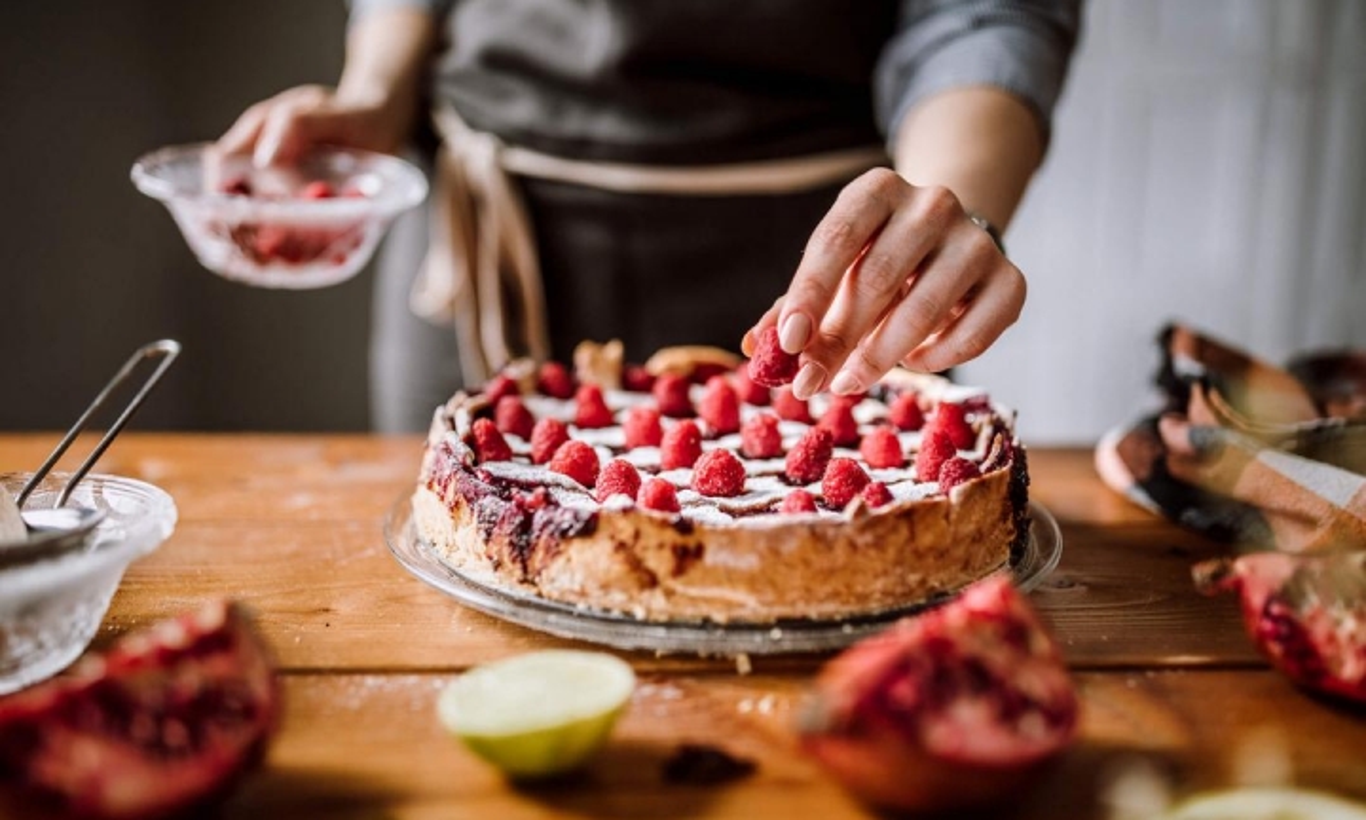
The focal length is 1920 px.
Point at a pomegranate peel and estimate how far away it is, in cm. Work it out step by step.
Pixel: (943, 705)
Endpoints: (811, 754), (1061, 661)
Span in the image = √((1061 - 811)² + (754 - 661)²) = 267 px
Physical span ≈ 8.5 cm
Depth = focal length × physical span / span in the image = 1920 × 8.5 / 267 = 61.1 cm
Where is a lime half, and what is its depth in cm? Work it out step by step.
Pixel: (537, 708)
Endpoints: (443, 724), (634, 688)
Span in the image = √((634 - 443)² + (724 - 688)²) = 194 px
Physical span ≈ 6.5 cm
Depth = focal length × physical span / span in the image = 1920 × 6.5 / 194 = 64.3 cm
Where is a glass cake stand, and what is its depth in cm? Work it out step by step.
Pixel: (691, 633)
Endpoints: (389, 547), (1033, 587)
Span in the image = √((1033 - 389)² + (587 - 547)²) = 645 px
Physical span ≈ 24.7 cm
Depth = focal length × physical span / span in the image = 1920 × 24.7 / 645 = 73.5 cm
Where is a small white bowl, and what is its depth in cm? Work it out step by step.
Pixel: (281, 211)
Endpoints: (133, 181), (422, 200)
Span in the image = √((422 - 133)² + (200 - 181)²) = 290 px
Physical span ≈ 14.9 cm
Depth = focal length × physical span / span in the image = 1920 × 14.9 / 290 = 98.6 cm
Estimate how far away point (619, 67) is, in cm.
108.0
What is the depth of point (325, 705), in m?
0.70
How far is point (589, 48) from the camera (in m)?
1.09
